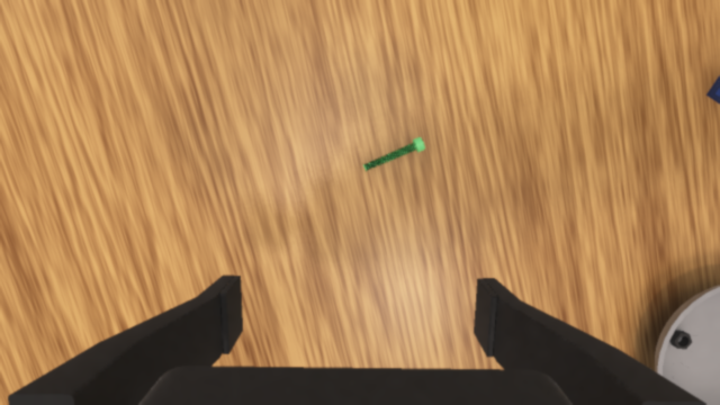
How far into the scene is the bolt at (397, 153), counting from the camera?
22.3 cm or so.
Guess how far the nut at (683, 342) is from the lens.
24.3 cm from the camera.
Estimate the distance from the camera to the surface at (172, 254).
Roughly 23.3 cm from the viewpoint.
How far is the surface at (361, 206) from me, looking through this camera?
The depth is 23.3 cm.
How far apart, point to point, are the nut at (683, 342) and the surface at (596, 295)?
5.8 cm or so.
